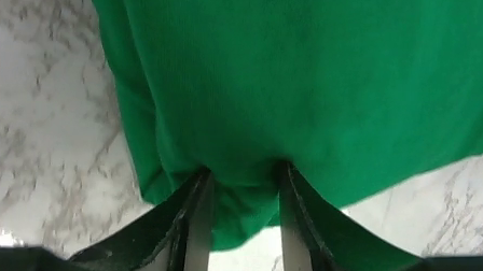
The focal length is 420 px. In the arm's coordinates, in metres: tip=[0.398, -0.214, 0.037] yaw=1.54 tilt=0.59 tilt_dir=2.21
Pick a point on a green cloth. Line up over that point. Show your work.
Green cloth: pixel (346, 18)
Spot straight below the gripper: (244, 172)
Gap right in the picture ≈ 0.033 m
Gap up in the picture ≈ 0.052 m
Picture right, in the arm's axes = (cos(yaw), sin(yaw)) = (cos(1.54), sin(1.54)) = (0.031, 1.000)
Picture up, in the arm's axes = (-sin(yaw), cos(yaw)) = (-1.000, 0.031)
Move = gap right · picture right + gap up · picture up = 0.033 · (0.031, 1.000) + 0.052 · (-1.000, 0.031) = (-0.051, 0.035) m
Target = tip + move = (0.398, -0.214) + (-0.051, 0.035) = (0.347, -0.179) m
Length of the move = √((-0.051)² + 0.035²) = 0.062 m
Lined up before moving (within 0.02 m)? 0.062 ≥ 0.02, so no
